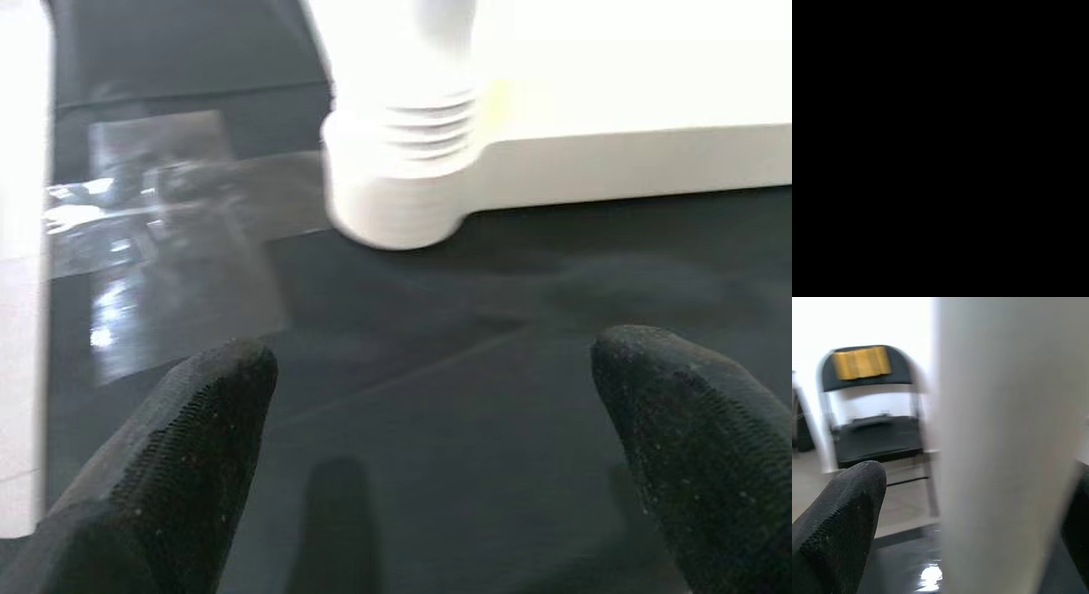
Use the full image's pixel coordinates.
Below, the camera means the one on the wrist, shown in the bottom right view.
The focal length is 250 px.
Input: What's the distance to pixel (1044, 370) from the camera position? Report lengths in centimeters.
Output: Around 4.2 cm.
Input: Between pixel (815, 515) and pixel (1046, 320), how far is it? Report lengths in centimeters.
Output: Around 6.5 cm.
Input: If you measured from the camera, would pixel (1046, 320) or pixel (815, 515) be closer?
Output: Pixel (1046, 320).
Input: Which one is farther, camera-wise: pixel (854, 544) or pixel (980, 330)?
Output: Pixel (854, 544).
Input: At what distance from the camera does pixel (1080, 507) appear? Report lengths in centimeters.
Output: Around 7.0 cm.
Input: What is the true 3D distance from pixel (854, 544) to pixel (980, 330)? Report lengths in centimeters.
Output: Around 6.2 cm.
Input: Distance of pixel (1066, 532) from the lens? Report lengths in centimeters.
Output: Around 7.5 cm.
